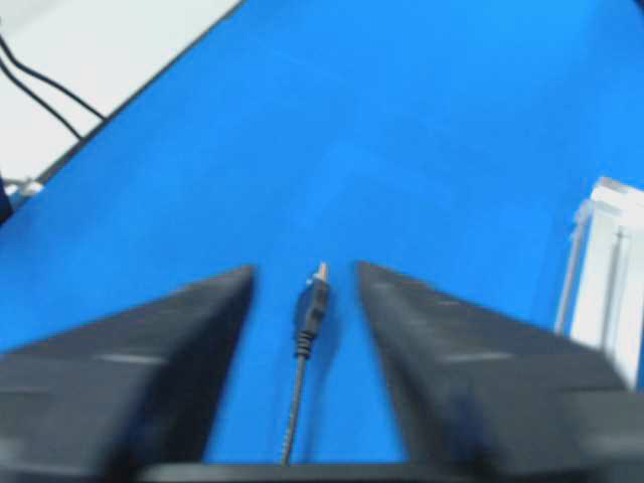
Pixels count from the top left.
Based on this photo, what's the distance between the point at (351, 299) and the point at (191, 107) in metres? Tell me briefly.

Around 0.149 m.

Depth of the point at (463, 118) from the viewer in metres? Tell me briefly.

Looks like 0.391 m.

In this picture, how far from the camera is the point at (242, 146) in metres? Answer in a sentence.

I'd say 0.349 m.

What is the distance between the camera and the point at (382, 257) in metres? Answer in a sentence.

It's roughly 0.313 m from the lens.

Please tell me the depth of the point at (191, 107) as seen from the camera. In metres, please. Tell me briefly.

Maybe 0.363 m.

